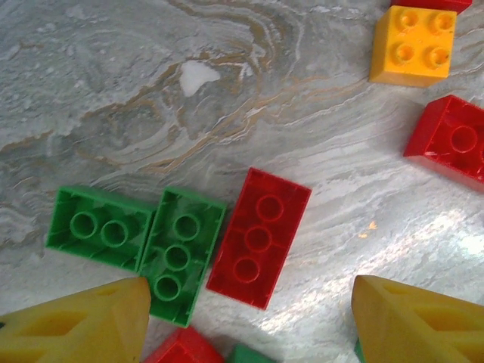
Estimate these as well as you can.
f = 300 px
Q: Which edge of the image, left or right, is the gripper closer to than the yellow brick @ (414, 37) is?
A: Left.
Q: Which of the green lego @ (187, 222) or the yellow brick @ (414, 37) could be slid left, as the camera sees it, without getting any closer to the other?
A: The green lego.
